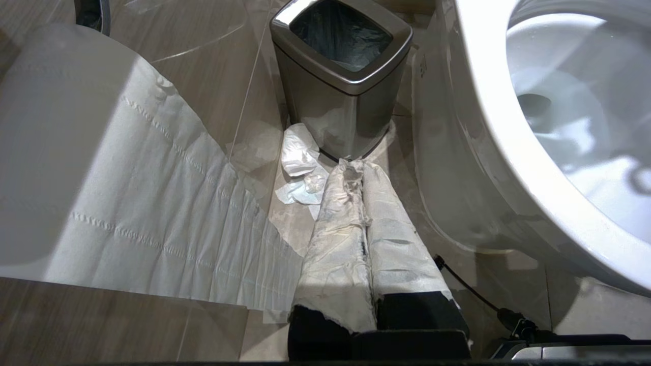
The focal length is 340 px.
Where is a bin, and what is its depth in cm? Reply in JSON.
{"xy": [340, 76], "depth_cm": 51.0}
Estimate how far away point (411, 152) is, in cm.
78.9
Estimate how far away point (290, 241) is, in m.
0.72
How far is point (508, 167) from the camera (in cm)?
32.8
